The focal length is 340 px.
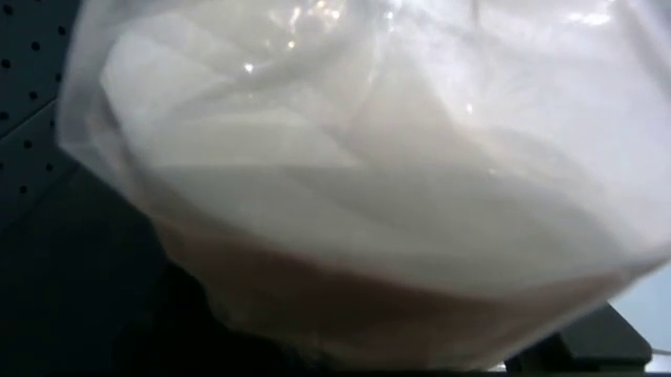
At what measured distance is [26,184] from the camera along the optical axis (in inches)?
9.57

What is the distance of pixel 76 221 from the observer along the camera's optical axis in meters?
0.247

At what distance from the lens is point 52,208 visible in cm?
24.8

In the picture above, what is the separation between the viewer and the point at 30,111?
0.238m

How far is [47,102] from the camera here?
0.785 ft

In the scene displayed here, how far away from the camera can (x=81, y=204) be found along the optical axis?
252mm

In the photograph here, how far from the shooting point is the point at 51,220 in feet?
0.801

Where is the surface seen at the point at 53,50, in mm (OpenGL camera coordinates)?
(-196, 102, -240)

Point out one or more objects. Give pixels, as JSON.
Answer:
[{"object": "roll pack", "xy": [367, 189]}]

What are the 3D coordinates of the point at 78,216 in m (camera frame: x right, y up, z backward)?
(-0.185, -0.015, -0.249)

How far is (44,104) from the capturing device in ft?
0.785
